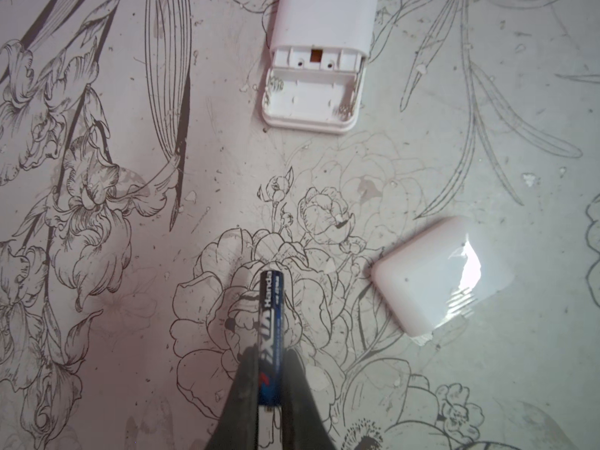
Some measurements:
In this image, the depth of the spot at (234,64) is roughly 16 centimetres.
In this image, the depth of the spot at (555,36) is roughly 14 centimetres.
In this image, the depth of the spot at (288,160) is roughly 15 centimetres.
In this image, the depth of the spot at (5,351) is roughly 15 centimetres.
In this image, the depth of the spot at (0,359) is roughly 15 centimetres.
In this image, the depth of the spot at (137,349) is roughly 15 centimetres.
